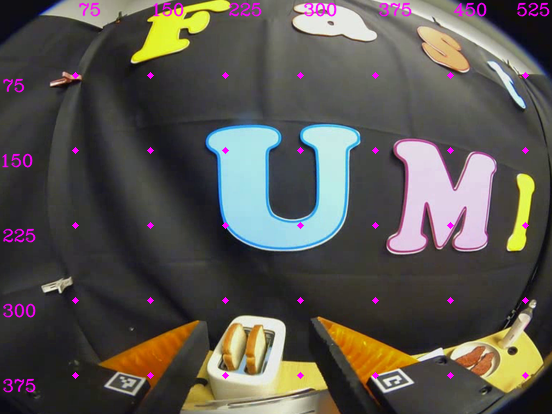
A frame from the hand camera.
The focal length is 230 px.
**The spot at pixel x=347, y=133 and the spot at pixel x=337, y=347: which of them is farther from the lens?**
the spot at pixel x=347, y=133

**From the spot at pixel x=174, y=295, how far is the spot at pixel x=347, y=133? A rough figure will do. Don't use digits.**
five hundred ninety-four millimetres

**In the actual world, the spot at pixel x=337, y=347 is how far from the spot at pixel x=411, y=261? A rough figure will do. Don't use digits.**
four hundred seventy-two millimetres

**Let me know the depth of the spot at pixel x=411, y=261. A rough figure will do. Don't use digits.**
four hundred sixty-five millimetres

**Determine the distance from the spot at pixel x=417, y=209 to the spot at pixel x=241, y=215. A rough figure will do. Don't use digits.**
three hundred ninety-six millimetres

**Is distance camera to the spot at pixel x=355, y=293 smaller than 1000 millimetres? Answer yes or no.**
yes

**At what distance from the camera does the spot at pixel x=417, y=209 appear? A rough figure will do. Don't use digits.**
four hundred fifty-three millimetres

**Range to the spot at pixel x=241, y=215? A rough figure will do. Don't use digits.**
four hundred seventy-five millimetres

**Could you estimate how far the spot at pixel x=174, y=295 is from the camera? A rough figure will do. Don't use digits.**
four hundred ninety-nine millimetres

